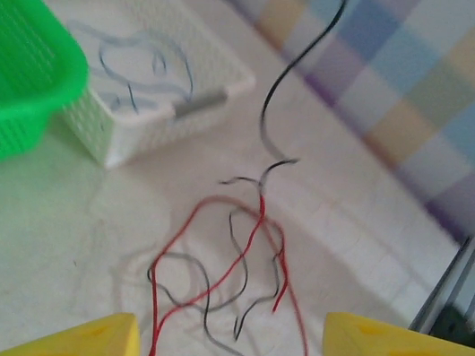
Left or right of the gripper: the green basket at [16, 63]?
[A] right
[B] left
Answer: [B] left
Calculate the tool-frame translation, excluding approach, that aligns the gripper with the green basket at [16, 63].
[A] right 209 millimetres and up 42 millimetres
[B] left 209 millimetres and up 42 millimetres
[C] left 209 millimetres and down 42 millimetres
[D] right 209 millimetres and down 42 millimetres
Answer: [B] left 209 millimetres and up 42 millimetres
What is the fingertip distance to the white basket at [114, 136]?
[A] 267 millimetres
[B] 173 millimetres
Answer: [A] 267 millimetres
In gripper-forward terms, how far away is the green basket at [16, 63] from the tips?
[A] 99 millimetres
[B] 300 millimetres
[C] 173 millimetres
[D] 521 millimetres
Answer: [B] 300 millimetres
